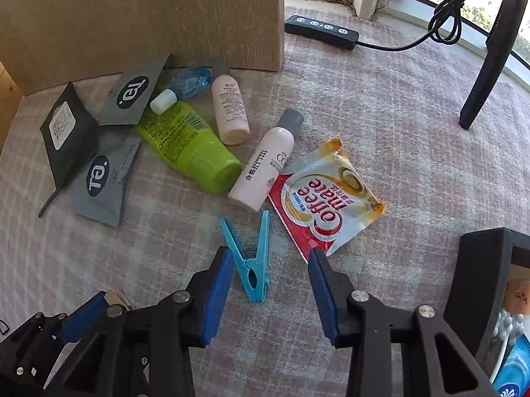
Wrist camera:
<question>Which way should I push the green tube to get it farther from the power strip: left or right, from the camera's view?</question>
<answer>Left</answer>
<question>Counting pixel rows from the top of the image, which of the pink bottle seen at 266,171 or the power strip has the lower row index?</question>
<answer>The power strip</answer>
<question>Which horizontal direction in the camera image points from the power strip toward the green tube: left or right?</question>
<answer>Left</answer>
<question>To crop the turquoise plastic peg out of the photo while keeping the green tube, which edge should you trim from: top or bottom?</question>
<answer>Bottom</answer>
